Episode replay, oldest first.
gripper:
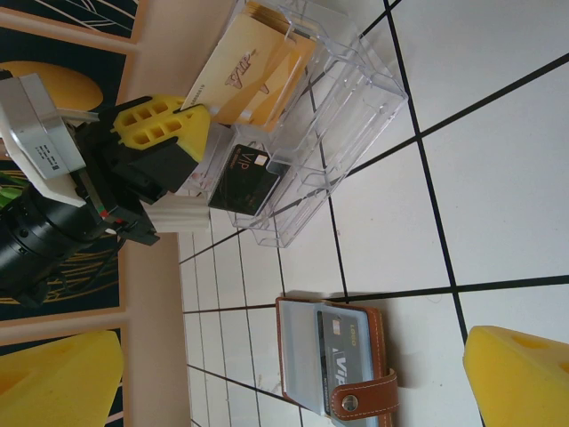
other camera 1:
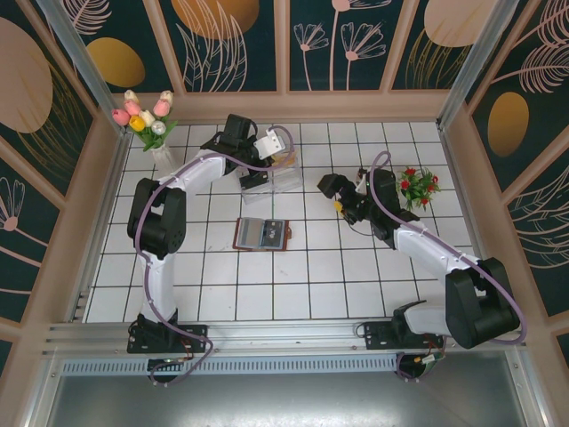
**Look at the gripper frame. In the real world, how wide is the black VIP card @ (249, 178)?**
approximately 47 mm

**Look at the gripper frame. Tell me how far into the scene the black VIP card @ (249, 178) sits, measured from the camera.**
approximately 324 mm

